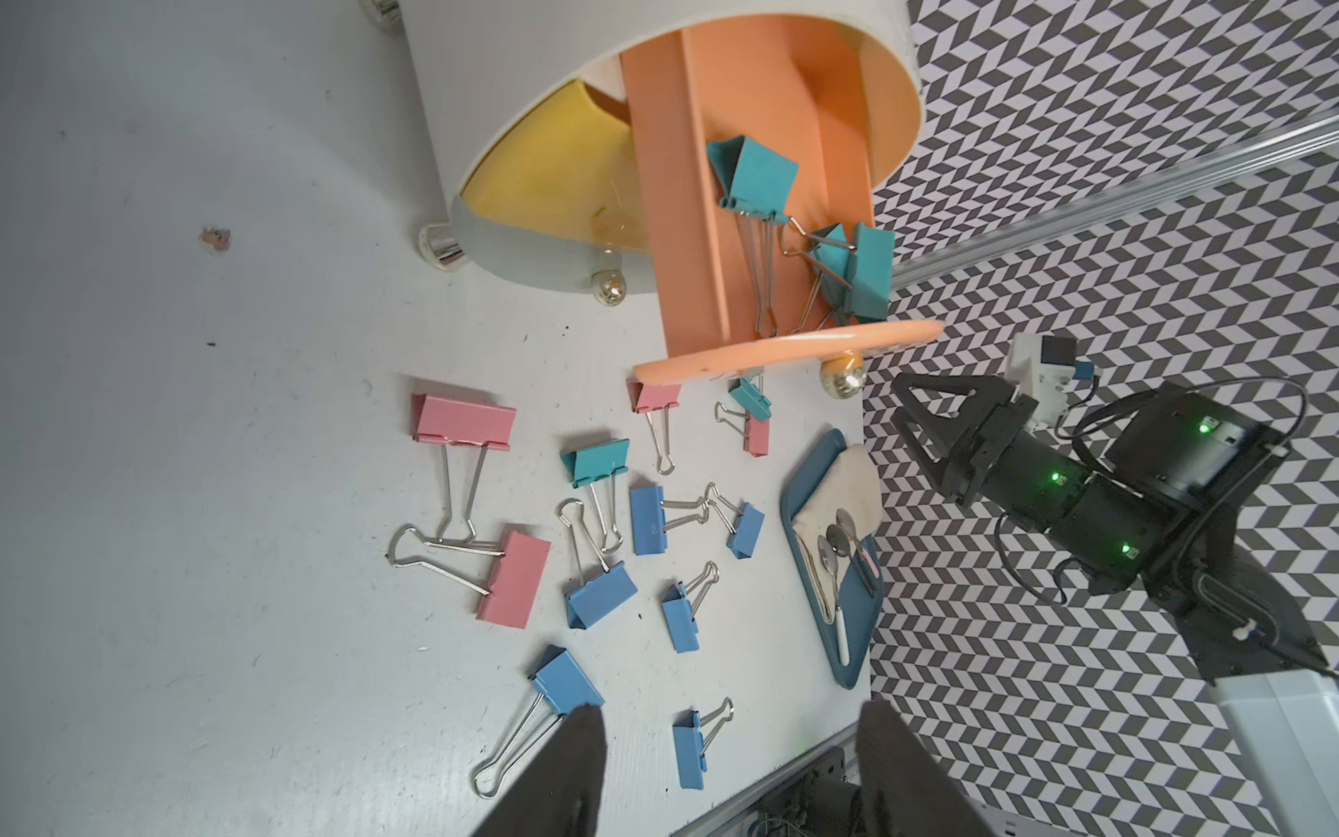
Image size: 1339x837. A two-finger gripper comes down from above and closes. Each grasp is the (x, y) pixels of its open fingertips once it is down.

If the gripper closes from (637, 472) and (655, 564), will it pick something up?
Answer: Yes

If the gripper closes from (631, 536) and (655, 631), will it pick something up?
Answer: No

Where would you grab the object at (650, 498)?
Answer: [[630, 465], [655, 574]]

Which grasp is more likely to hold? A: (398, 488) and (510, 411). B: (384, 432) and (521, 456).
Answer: B

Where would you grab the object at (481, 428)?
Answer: [[459, 463], [465, 387]]

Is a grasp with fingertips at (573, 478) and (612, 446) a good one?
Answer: No

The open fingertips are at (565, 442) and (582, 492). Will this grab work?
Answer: Yes

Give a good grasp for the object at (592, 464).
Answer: [[587, 430], [600, 492]]

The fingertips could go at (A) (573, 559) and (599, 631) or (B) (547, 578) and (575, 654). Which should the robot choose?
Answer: A

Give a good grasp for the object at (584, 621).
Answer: [[581, 539], [603, 621]]

